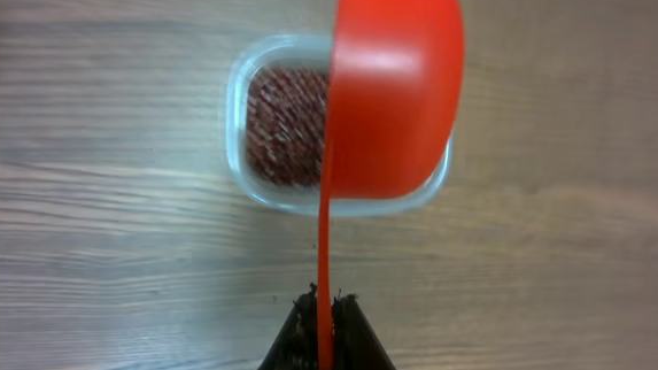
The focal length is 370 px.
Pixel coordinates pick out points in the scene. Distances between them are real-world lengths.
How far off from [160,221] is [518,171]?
1.103ft

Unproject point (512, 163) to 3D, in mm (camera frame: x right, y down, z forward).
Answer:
(183, -21, 367)

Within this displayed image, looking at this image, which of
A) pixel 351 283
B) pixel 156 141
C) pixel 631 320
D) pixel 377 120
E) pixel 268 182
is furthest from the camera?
pixel 631 320

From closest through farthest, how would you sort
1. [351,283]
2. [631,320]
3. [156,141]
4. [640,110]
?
[156,141] → [351,283] → [640,110] → [631,320]

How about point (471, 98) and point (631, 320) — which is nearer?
point (471, 98)

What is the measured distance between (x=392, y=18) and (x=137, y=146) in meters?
0.265

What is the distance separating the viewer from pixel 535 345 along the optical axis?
0.395 meters

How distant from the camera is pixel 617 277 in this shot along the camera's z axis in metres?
0.408

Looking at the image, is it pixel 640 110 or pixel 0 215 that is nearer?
pixel 0 215

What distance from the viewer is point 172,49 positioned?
11.58 inches

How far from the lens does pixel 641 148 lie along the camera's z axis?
397 millimetres

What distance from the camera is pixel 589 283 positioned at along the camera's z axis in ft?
1.317

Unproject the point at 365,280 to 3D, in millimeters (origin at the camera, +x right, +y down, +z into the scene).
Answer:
(34, 89, 348)

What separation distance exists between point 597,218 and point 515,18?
23.0cm

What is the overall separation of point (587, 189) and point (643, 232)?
0.314 feet

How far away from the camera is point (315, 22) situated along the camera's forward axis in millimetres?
314

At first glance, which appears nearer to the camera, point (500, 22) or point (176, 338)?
point (176, 338)

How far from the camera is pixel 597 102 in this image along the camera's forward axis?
38.0 cm

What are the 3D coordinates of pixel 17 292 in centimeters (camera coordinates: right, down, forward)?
(-23.9, 8.2, 29.0)

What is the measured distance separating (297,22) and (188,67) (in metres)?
0.097

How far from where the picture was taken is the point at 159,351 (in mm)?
316

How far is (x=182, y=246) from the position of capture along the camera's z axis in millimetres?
311

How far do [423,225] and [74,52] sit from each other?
0.323 m
